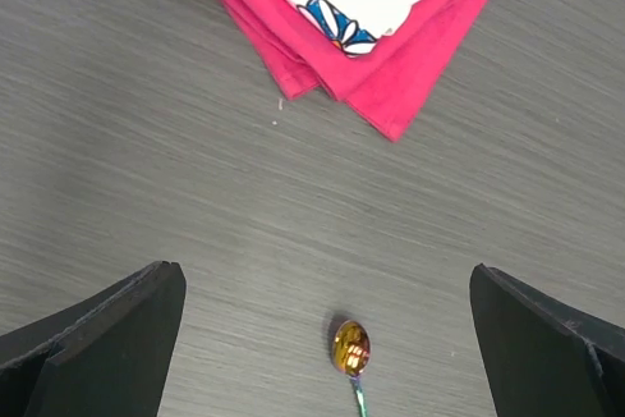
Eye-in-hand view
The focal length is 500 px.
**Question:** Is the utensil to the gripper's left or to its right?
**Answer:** Right.

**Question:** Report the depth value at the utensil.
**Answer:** Roughly 16.2 inches.

